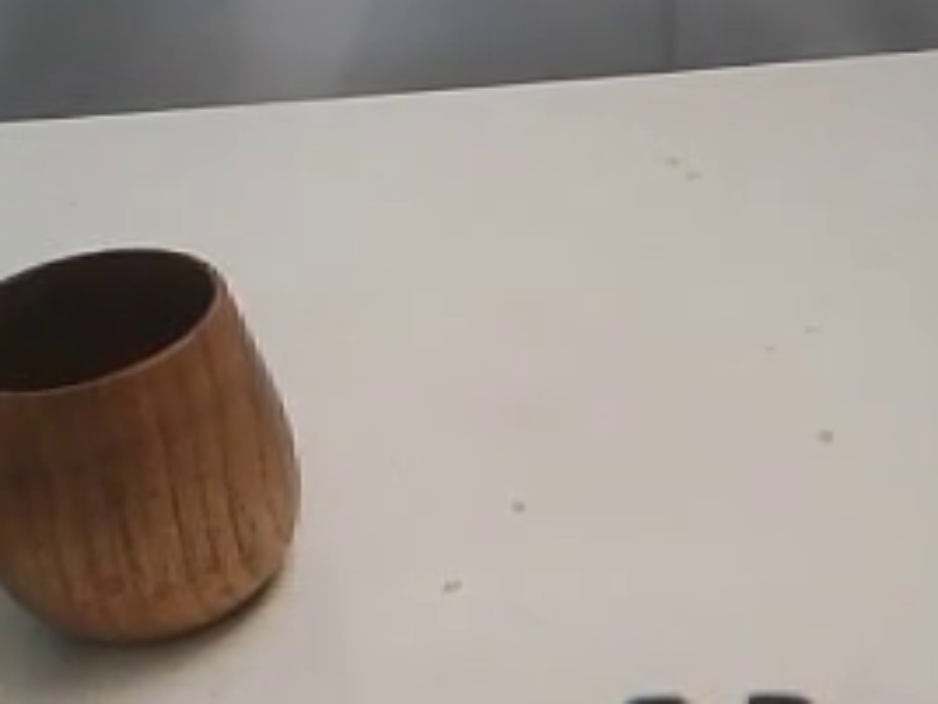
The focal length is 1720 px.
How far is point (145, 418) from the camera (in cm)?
37.5
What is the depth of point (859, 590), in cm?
41.0
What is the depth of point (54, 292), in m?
0.416
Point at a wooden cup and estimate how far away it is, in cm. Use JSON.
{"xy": [113, 425], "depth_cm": 37.3}
